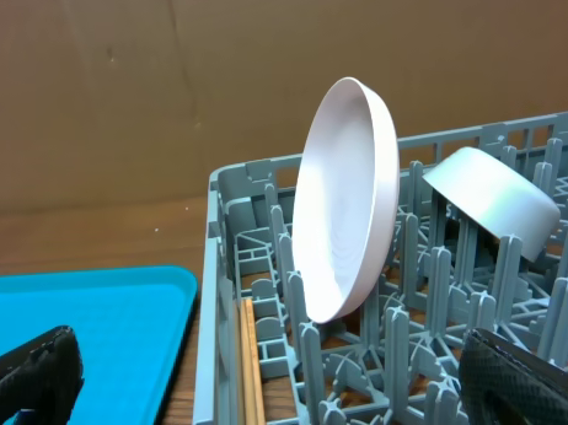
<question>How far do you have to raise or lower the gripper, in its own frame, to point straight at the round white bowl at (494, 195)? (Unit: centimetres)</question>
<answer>down: 5.3</answer>
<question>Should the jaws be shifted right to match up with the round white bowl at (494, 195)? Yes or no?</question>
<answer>Yes.</answer>
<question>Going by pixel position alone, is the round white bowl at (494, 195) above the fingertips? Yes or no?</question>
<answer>Yes.</answer>
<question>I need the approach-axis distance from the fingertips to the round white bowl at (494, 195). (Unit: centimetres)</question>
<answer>21.2</answer>
